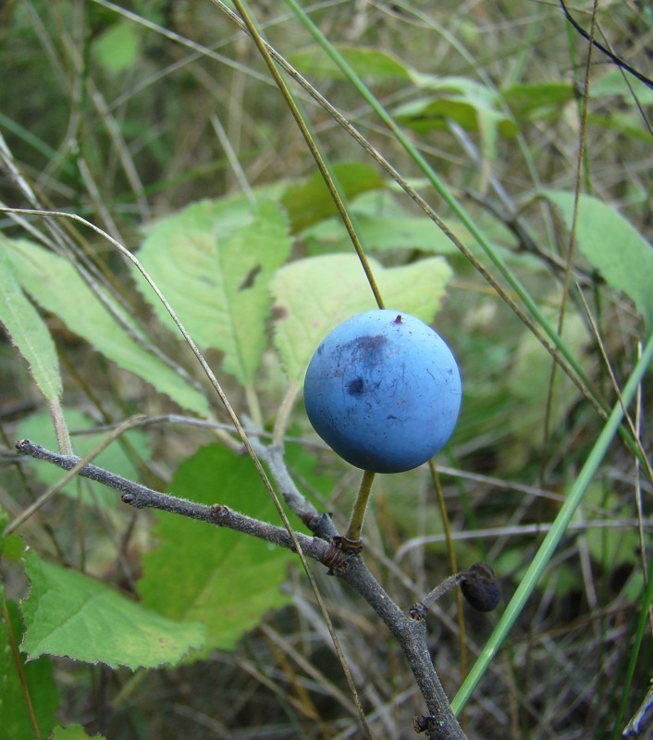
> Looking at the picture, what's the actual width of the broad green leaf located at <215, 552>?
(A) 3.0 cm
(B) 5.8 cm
(A)
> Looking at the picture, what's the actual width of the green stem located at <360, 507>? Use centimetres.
0.2 cm
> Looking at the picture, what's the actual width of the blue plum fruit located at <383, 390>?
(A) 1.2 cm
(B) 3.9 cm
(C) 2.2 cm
(C)
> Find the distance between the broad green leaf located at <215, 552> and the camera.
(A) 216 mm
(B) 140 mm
(A)
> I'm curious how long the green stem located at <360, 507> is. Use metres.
0.011 m
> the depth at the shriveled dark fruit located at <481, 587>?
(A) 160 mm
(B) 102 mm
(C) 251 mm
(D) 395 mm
(A)
